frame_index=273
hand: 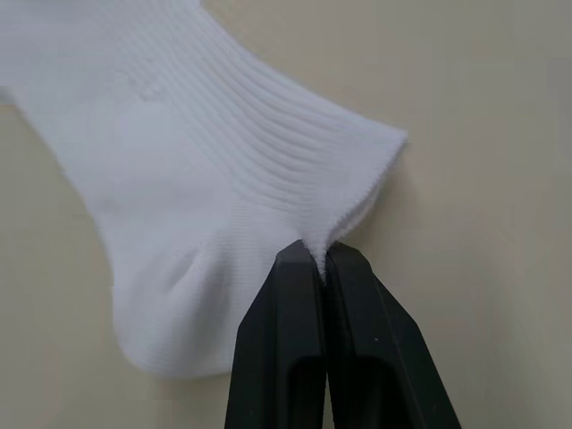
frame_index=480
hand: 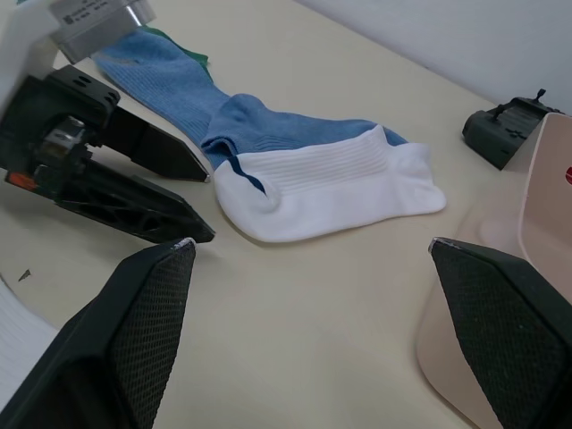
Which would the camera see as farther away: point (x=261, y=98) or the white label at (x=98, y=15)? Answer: point (x=261, y=98)
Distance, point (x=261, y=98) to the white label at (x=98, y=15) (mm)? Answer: 229
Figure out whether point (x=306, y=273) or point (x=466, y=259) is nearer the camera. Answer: point (x=466, y=259)
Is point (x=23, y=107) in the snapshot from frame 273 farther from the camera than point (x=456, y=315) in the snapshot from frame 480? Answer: yes
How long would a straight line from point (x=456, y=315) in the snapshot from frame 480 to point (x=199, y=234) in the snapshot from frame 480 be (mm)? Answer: 141
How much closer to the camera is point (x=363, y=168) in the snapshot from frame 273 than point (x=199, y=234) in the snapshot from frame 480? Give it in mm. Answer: 97
